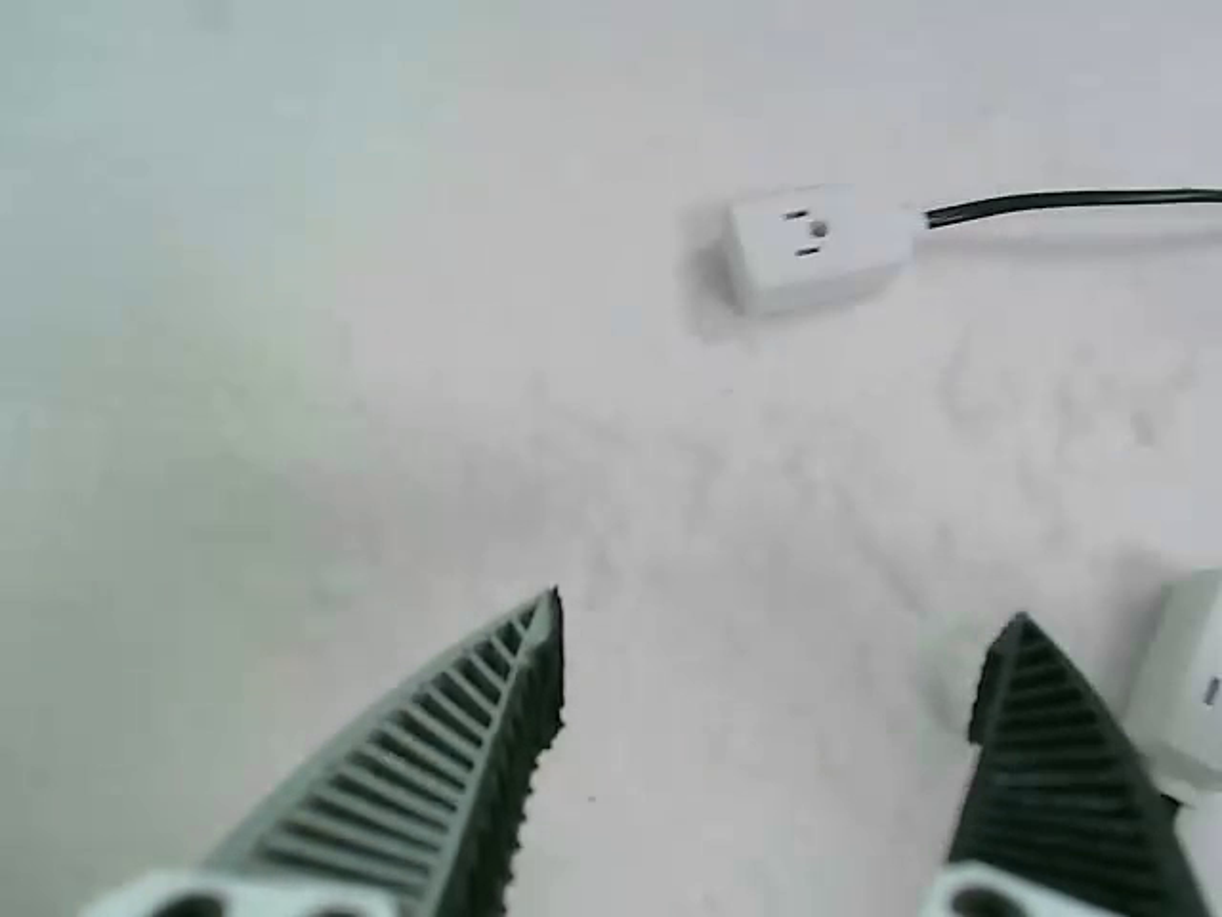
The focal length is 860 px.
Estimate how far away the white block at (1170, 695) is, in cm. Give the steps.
Physical span ~ 4.9 cm
Opposite edges: (1170, 589), (1170, 782)
Span in pixels = 782 - 589 = 193 px
Depth = focal length * physical span / span in pixels = 860 * 4.9 / 193 = 21.8 cm
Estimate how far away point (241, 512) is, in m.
0.251
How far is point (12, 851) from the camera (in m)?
0.228
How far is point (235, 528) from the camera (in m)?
0.250
